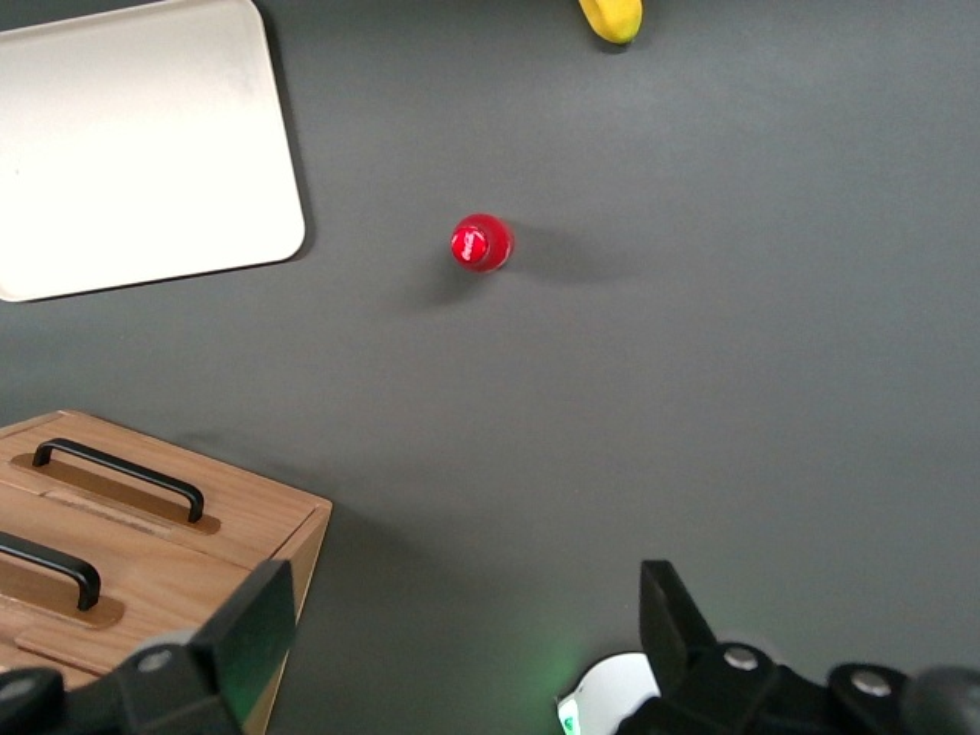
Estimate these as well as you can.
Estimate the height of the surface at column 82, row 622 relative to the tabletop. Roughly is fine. It's 29 centimeters up.
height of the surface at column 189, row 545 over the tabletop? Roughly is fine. It's 16 centimeters up.
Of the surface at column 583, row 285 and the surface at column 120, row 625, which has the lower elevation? The surface at column 583, row 285 is lower.
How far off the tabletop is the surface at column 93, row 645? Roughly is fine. It's 30 centimeters up.
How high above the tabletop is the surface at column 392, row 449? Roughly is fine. Its height is 0 centimeters.
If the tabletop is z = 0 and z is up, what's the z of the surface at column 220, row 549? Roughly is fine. Its height is 15 centimeters.
